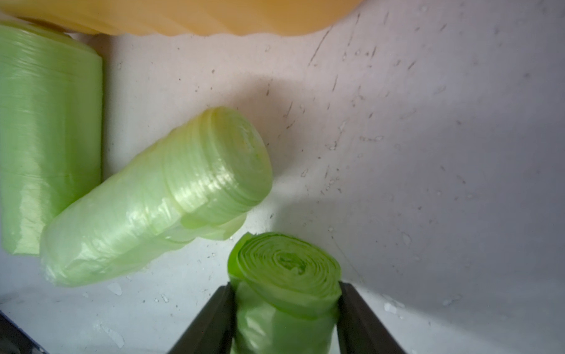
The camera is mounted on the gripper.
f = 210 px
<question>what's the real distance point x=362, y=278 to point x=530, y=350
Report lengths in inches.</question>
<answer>Estimated: 2.9 in.</answer>
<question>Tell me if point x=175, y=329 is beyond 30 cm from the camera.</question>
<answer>Nope</answer>
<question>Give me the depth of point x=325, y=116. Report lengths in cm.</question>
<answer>Its depth is about 10.7 cm.</answer>
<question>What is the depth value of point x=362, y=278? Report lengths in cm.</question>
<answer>Roughly 11.3 cm from the viewpoint.</answer>
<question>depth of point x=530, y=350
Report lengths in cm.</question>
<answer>It's about 9.4 cm away.</answer>
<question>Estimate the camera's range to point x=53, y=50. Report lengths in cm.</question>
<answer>About 11.8 cm.</answer>
